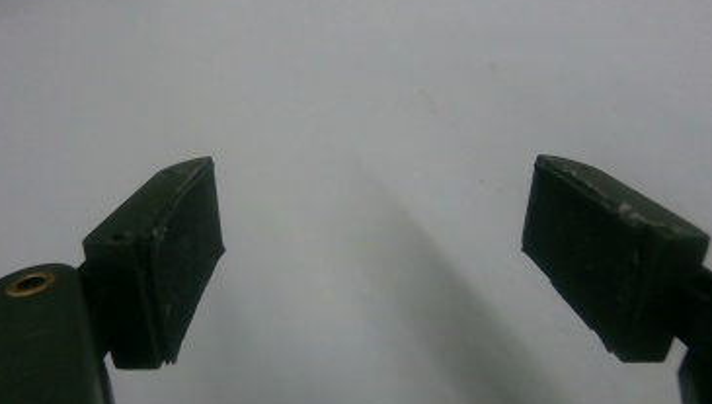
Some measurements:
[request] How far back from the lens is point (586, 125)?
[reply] Its depth is about 6.5 inches.
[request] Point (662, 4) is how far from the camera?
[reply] Maybe 7.5 inches.
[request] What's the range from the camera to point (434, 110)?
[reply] It's 7.2 inches away.
